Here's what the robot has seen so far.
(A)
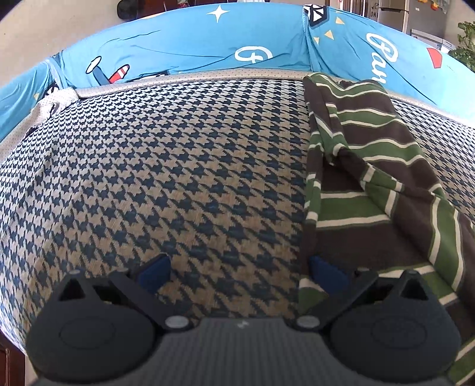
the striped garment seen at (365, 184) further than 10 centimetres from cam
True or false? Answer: True
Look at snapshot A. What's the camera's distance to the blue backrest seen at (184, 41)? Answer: 37.5 centimetres, roughly.
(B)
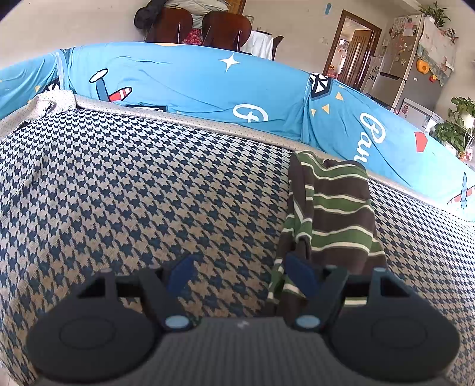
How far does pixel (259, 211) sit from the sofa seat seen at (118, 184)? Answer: The distance is about 19.6 centimetres.
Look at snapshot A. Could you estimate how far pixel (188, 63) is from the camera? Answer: Roughly 40.4 centimetres.
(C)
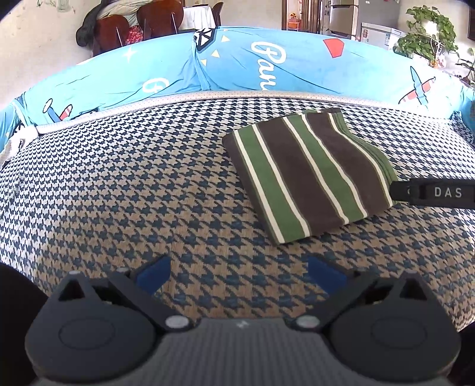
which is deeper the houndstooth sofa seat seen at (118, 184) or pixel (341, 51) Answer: The farther one is pixel (341, 51).
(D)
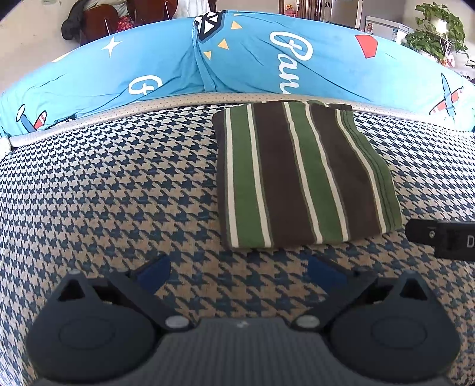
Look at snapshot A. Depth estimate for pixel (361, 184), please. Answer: The depth is 18.4 centimetres.
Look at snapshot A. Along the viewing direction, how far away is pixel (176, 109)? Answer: Looks like 31.2 centimetres.
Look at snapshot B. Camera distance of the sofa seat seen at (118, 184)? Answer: 26.9 centimetres.
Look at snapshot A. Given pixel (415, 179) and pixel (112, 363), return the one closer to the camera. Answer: Pixel (112, 363) is the nearer one.
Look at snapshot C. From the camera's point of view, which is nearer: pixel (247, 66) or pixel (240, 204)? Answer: Pixel (240, 204) is the nearer one.
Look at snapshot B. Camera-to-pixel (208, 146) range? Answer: Its depth is about 38.5 centimetres.
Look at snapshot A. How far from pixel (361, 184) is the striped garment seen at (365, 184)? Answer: Around 0.5 centimetres, point to point.
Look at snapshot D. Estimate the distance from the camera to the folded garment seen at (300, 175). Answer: It's 22.5 centimetres away.
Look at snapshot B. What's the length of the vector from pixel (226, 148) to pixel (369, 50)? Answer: That's roughly 442.7 centimetres.
